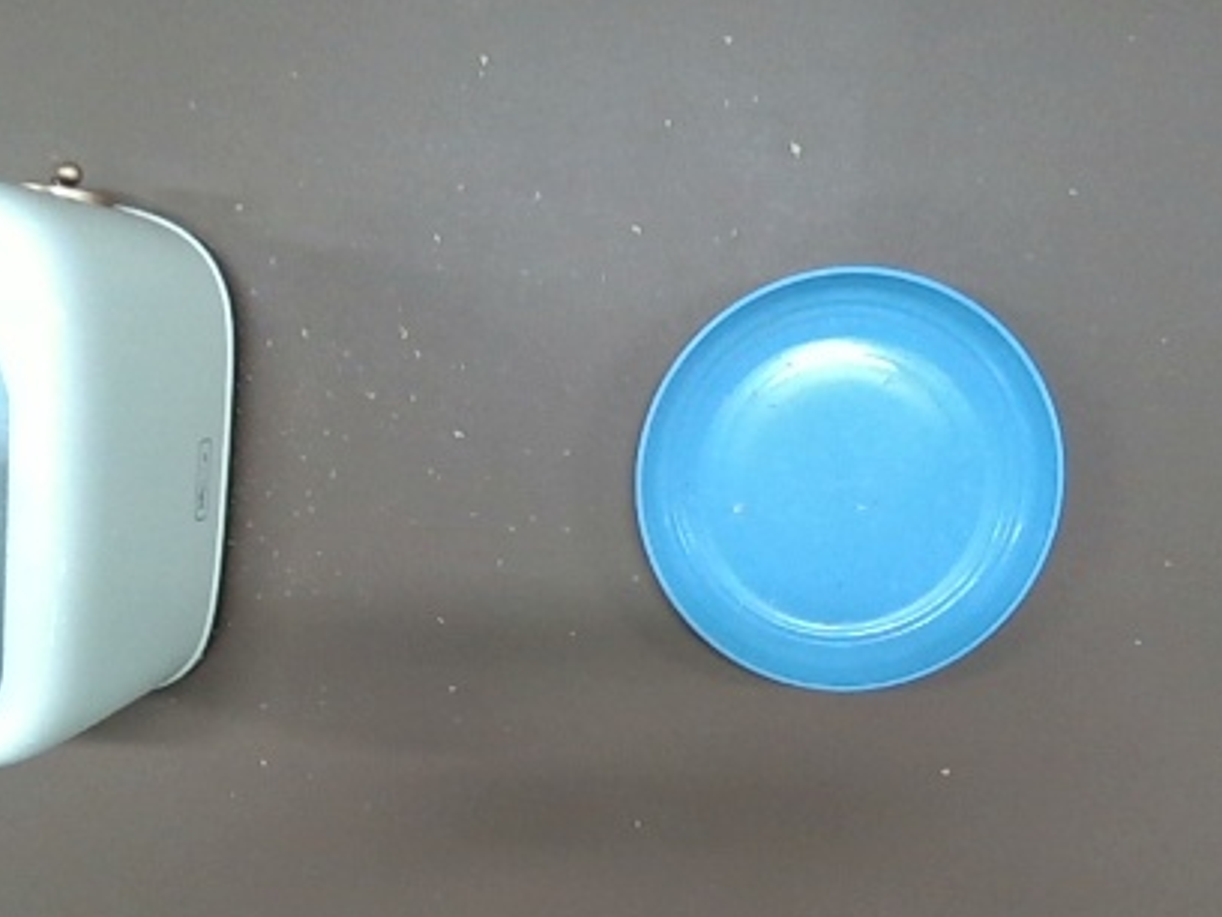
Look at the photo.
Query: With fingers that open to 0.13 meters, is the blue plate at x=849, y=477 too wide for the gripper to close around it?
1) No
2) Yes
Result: 2
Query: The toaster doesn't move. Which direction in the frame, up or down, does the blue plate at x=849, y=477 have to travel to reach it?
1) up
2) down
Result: 1
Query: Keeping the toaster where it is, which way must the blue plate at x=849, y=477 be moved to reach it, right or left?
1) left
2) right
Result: 1
